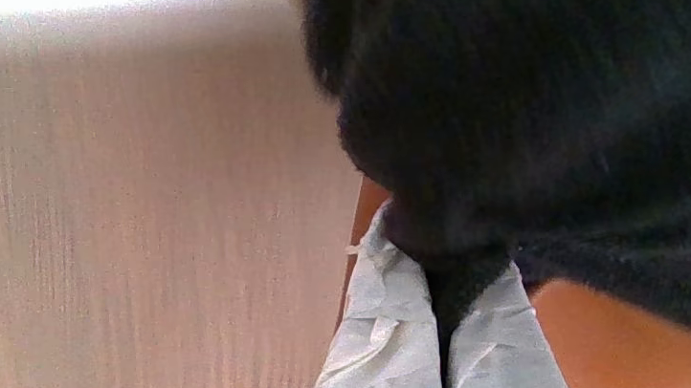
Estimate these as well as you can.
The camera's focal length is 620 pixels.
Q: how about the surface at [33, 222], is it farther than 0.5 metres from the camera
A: No
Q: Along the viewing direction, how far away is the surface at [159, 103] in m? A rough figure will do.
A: About 0.27 metres
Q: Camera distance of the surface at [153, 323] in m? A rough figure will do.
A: About 0.29 metres
